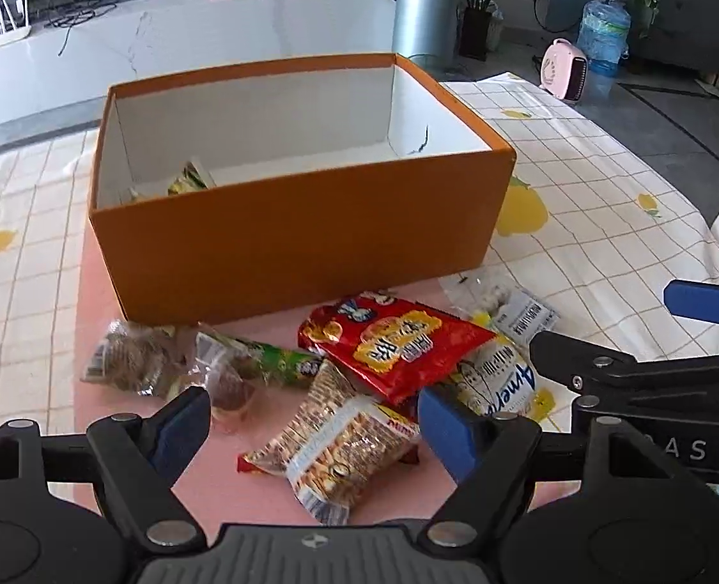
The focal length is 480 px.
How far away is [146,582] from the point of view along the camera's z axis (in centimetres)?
4.9

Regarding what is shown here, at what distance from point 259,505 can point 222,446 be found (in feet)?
0.151

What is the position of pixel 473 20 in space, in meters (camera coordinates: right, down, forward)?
(0.536, -1.205, 1.849)

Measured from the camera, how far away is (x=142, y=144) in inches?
16.60

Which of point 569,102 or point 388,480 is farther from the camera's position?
point 569,102

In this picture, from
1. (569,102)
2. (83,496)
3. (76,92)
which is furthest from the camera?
(569,102)

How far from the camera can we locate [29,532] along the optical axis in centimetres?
5.0

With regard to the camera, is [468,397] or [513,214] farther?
[513,214]

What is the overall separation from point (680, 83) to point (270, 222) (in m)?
3.353

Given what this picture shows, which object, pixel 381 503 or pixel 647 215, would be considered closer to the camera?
pixel 381 503

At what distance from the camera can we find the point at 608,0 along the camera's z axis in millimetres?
1873

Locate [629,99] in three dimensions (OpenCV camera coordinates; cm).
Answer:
(134.3, -91.7, 192.7)

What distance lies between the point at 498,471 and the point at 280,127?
44.9cm

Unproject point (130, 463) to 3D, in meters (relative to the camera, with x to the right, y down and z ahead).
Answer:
(-0.041, 0.032, 0.076)

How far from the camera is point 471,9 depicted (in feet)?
6.014

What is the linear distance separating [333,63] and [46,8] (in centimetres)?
166.1

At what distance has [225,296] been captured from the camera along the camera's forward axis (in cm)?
32.4

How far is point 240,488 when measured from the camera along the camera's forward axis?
26.1 cm

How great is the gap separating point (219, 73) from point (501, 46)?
2202 millimetres

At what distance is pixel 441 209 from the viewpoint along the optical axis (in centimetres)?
33.8

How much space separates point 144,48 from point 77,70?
0.852 ft

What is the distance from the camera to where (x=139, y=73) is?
4.821 ft

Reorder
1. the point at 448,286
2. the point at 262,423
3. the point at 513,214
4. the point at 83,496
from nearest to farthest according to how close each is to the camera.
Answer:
the point at 83,496, the point at 262,423, the point at 448,286, the point at 513,214
